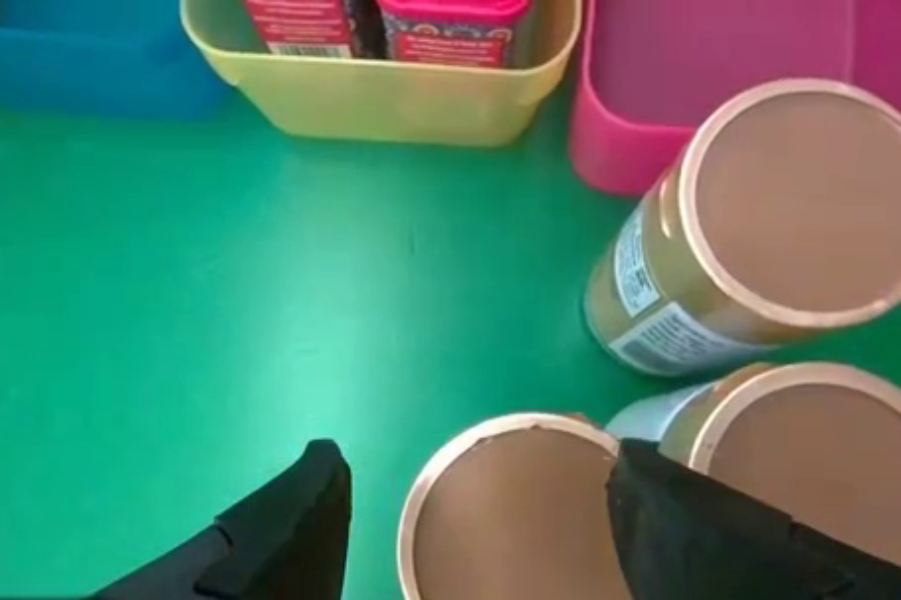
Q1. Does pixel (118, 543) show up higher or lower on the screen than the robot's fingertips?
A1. In the photo, pixel (118, 543) appears lower than the robot's fingertips.

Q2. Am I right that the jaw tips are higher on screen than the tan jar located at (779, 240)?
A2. No.

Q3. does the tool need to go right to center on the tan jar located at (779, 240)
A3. Yes

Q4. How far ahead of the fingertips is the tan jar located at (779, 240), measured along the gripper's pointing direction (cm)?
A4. 5.3 cm ahead.

